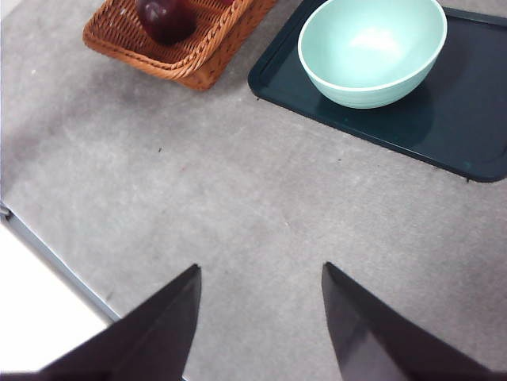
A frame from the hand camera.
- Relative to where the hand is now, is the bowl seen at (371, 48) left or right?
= right
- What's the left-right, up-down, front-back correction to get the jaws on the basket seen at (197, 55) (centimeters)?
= left by 6, up by 7, forward by 27
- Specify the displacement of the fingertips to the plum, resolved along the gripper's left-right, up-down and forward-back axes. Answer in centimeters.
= left by 11, up by 10, forward by 36
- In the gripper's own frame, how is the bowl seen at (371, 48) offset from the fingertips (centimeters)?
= right by 11, up by 7, forward by 28
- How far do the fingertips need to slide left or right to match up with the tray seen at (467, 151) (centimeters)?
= right by 17
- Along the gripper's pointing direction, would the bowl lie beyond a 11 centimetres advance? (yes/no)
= Yes.
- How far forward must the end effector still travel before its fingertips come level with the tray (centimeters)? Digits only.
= 18
